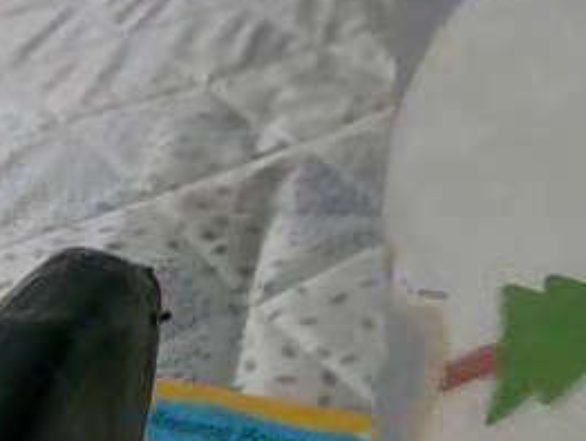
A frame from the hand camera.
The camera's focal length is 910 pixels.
Taking depth into account, what's the distance between the point at (63, 439) and the point at (215, 267)? No need to be exact.
approx. 377 millimeters
Distance from camera to the point at (305, 419): does it exceed 500 millimeters? True or false?
false
Quick one: depth of the point at (182, 119)? No need to be exact.
approx. 567 millimeters
What's the camera's distance to the point at (215, 267)? No need to be exact.
approx. 450 millimeters
Say whether the point at (63, 439) is located less than 30 millimeters from the camera that shot this. True or false?
false
How far off is the point at (464, 173) from whoever took this picture? No need to be exact.
approx. 272 millimeters
